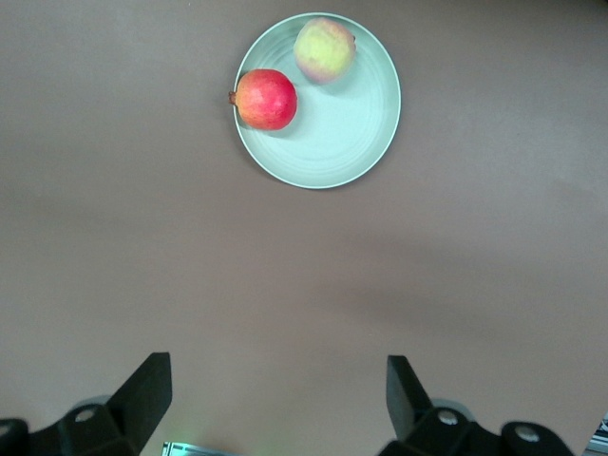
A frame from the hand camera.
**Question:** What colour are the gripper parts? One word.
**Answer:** Black

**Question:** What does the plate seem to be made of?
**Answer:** It seems to be made of smooth plastic or glazed ceramic.

**Question:** What distance is pixel column 31, row 377 from the camera at? No need to be exact.
**Answer:** 62 centimetres

**Question:** how far between the green plate at column 356, row 128 and pixel column 26, row 302
No need to be exact.
**Answer:** 59 centimetres

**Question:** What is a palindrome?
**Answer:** A palindrome is a word or phrase that reads the same forwards and backwards, such as "level".

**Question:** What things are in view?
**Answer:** A plate holding a pomegranate and what looks like a peach or apple sits on a plain surface, with dark gripper parts at the bottom edge.

**Question:** What's the camera depth reading for the green plate at column 356, row 128? No need to be exact.
**Answer:** 52 centimetres

**Question:** distance pixel column 118, row 140 and pixel column 486, row 193
No need to be exact.
**Answer:** 55 centimetres

